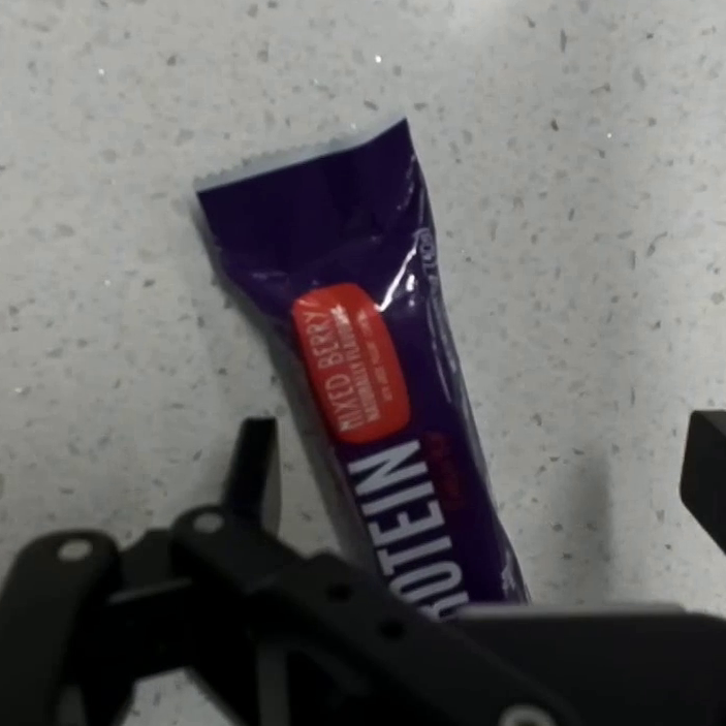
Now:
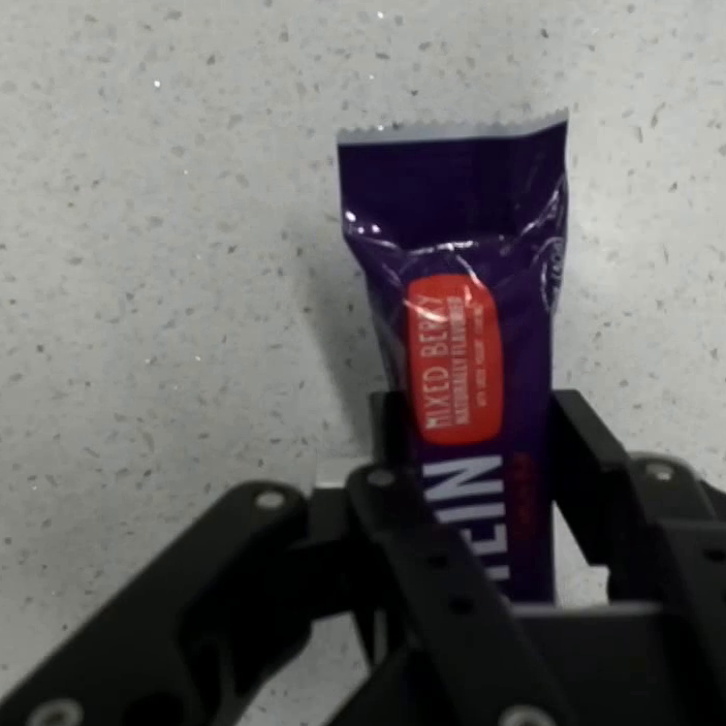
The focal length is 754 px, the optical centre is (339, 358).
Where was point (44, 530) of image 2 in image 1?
out of view
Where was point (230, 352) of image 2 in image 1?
[121, 400]
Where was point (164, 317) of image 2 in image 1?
[50, 343]
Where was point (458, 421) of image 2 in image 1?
moved
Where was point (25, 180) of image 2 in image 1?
out of view
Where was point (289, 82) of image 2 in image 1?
[259, 108]
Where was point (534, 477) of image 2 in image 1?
moved
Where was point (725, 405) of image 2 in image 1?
[658, 570]
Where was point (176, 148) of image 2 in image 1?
[108, 151]
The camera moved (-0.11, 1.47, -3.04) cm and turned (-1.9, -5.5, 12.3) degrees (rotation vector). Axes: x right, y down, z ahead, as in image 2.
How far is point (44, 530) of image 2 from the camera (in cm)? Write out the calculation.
Match in image 1: out of view, so can't triangulate
Depth by eye ≈ 22.4 cm
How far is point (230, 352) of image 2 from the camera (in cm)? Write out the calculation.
Match in image 1: (121, 400)
Lens distortion: small
Without the rotation = (121, 400) rotated by (1.9, 5.5, -12.3) degrees = (208, 411)
Disparity in y = 411 - 352 = 59 px
Pixels from centre = 411 - 358 = 53 px
Depth = (focal length · move down - pixels from centre · move ahead) / disparity = (754 · 1.47 - 53 · (-3.04)) / 59 = (1108.38 - (-161.12)) / 59 = 1269.5 / 59 = 21.5 cm
